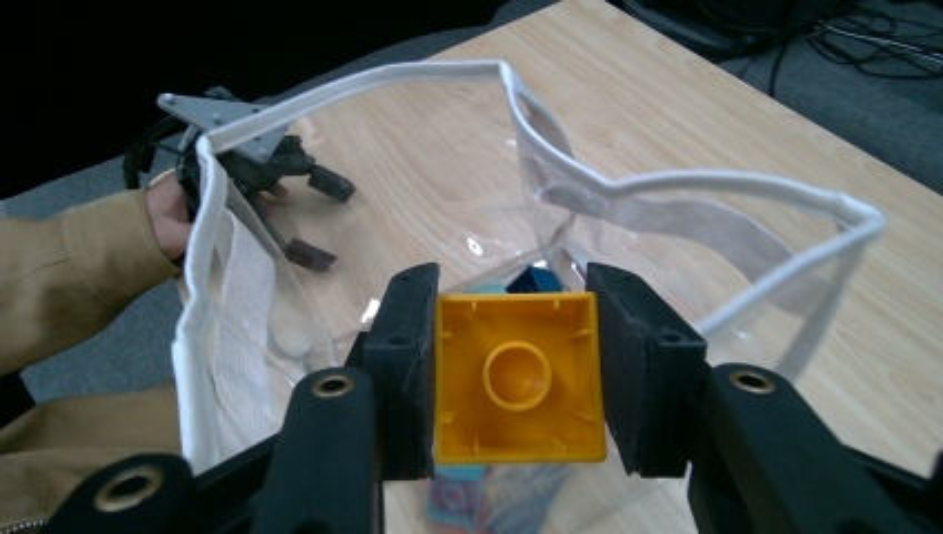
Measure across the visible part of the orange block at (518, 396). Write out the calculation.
Actual size ≈ 3.1 cm
Endpoints: (517, 295), (519, 462)
Size in the image = √((519 - 517)² + (462 - 295)²) = 167 px
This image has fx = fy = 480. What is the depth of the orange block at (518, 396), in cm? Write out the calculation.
Distance from the camera = focal length · actual size / size in the image = 480 · 3.1 / 167 = 8.9 cm
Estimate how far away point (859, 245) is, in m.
0.160
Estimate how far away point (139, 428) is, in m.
0.406
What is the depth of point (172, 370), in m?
1.133
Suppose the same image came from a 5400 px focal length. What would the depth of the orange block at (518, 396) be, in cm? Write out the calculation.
Distance from the camera = focal length · actual size / size in the image = 5400 · 3.1 / 167 = 100.2 cm
